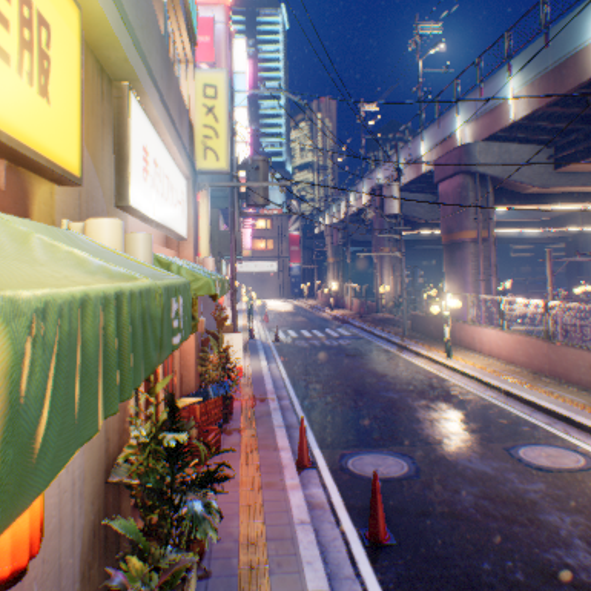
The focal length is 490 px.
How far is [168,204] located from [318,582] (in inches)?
216

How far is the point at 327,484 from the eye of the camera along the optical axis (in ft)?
27.8

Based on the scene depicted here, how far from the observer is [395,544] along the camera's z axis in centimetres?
665

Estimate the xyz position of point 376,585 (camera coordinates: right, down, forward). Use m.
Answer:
(0.86, 3.14, 5.86)

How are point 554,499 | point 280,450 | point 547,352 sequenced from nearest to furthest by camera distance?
point 554,499 → point 280,450 → point 547,352

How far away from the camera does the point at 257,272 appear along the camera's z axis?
70.2 meters

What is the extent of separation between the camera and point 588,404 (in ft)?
40.7

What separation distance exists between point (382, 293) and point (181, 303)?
34.9m

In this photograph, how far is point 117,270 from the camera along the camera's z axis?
1918 mm

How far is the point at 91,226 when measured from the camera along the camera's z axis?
355 centimetres

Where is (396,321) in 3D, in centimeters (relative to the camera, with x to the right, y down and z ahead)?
(609, 141, 3101)

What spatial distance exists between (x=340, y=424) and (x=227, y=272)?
73.3 ft

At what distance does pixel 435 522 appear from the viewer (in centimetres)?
725

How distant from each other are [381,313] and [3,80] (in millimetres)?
34527

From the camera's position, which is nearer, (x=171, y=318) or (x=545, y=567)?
(x=171, y=318)

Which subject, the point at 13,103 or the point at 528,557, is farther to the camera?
the point at 528,557

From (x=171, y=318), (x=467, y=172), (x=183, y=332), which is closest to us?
(x=171, y=318)

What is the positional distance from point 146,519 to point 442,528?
3897 mm

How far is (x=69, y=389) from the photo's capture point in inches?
38.1

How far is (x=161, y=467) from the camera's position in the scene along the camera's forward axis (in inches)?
214

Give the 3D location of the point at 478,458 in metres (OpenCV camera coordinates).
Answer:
(3.29, 2.90, 9.61)

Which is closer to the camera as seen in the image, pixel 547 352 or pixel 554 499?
pixel 554 499

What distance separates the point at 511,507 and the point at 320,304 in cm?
4392
